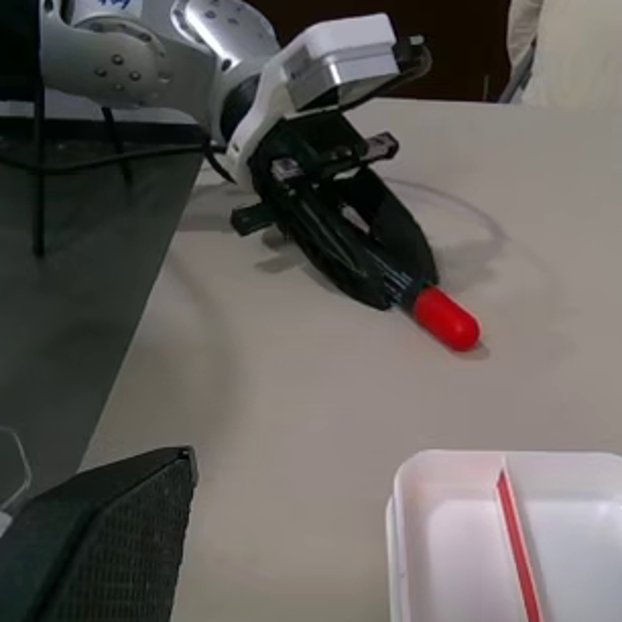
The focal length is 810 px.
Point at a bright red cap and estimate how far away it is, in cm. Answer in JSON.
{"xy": [438, 314], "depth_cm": 37.3}
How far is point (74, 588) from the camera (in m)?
0.066
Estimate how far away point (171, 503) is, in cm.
9.2
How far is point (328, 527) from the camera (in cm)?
28.0
